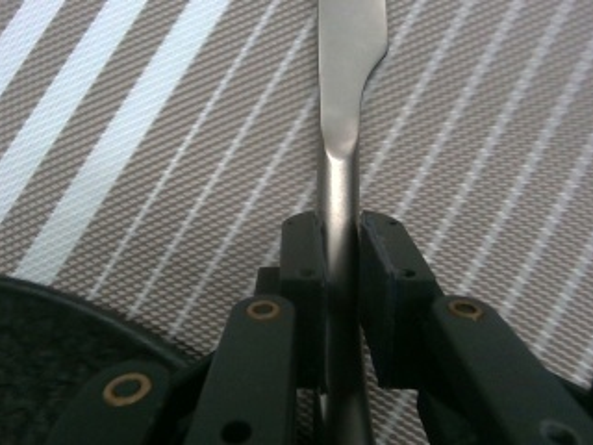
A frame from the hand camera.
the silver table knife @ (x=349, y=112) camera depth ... 97 millimetres
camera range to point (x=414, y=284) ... 72 millimetres
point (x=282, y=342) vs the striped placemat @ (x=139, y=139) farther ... the striped placemat @ (x=139, y=139)
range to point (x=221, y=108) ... 119 millimetres
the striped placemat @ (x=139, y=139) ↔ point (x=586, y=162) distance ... 130 millimetres
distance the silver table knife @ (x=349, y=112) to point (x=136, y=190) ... 65 millimetres
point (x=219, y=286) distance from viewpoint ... 113 millimetres
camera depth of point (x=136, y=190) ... 117 millimetres
